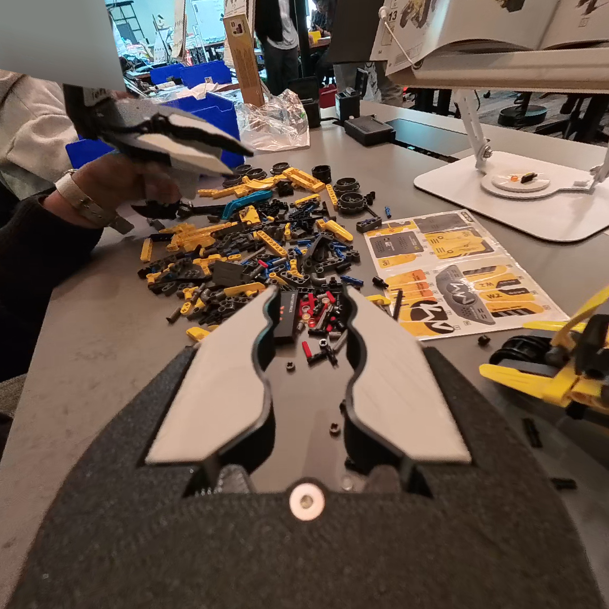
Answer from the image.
Tell me how far into the scene the plastic bag @ (275, 121) sits, measured from the camera. (Unit: centimetres) Digits only. 67.7
I need the actual distance from the black adapter @ (368, 129) to the surface at (590, 165), not the on-screen one. (Unit: centimetres) Digits only. 35.5
The white stand @ (531, 196) is how far from the camera, in centimetres? Digits only. 33.7
What's the camera depth reading for the black adapter @ (368, 129), in centimetres? Digits only. 57.7
Any idea how far the sticker sheet @ (456, 271) is from the plastic bag @ (275, 121), in centimetres? Digits only. 58.8
the surface at (26, 575) further from lens than the sticker sheet @ (456, 271) No
Find the depth of the surface at (429, 400). (Unit: centimetres) Digits only. 7.5
Tell me how far into the scene the surface at (273, 462) sits, measured from the camera. (Unit: centimetres) Digits only. 17.5
